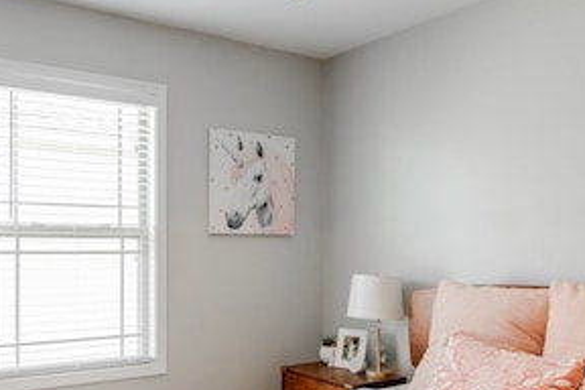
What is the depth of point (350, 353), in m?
3.77
